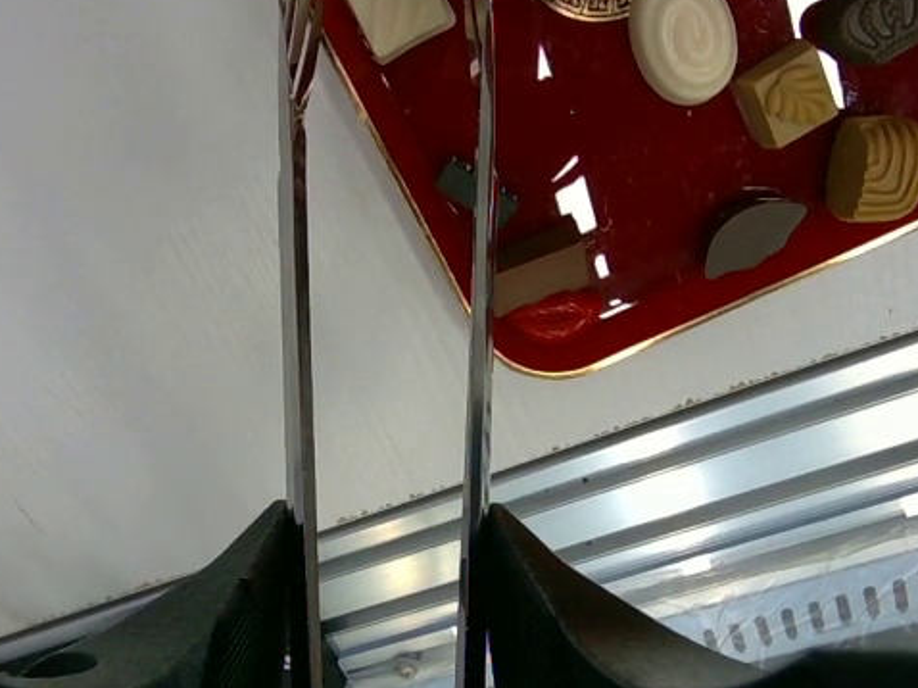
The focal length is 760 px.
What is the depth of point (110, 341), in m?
0.285
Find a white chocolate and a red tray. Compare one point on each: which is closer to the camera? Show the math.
White chocolate: at (684, 37), depth: about 20.9 cm
Red tray: at (659, 164), depth: about 23.5 cm
Compare the depths: 20.9 < 23.5
Closer to the camera: white chocolate
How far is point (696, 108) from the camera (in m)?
0.227
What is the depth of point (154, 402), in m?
0.296
